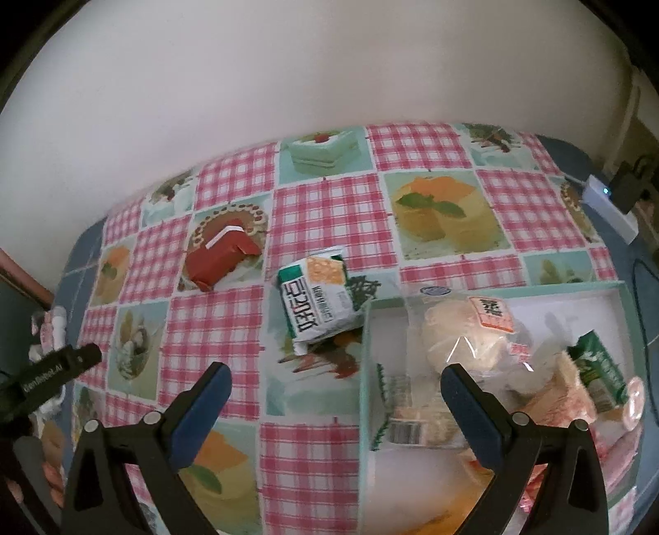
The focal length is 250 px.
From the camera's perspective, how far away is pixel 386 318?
0.187m

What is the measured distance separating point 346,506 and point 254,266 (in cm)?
23.2

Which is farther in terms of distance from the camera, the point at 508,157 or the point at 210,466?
the point at 508,157

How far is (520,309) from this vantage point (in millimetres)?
174

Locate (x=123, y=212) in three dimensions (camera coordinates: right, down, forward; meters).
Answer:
(-0.386, -0.143, 0.329)

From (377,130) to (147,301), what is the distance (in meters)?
0.371

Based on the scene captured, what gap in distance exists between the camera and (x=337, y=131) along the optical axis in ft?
0.970

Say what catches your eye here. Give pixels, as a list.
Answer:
- wrapped bun [461,333]

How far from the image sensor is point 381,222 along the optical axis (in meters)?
0.241

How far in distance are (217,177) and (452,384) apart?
1.174ft

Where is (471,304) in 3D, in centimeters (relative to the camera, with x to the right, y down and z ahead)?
(8.1, 0.9, 13.4)

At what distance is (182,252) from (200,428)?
0.272m

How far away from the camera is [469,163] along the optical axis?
25.3 centimetres

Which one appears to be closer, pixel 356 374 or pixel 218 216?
pixel 356 374

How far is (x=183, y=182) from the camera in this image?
31.3cm

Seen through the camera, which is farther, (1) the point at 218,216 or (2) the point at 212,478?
(1) the point at 218,216

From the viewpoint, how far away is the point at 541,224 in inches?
8.18

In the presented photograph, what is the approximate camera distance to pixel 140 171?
34.3 cm
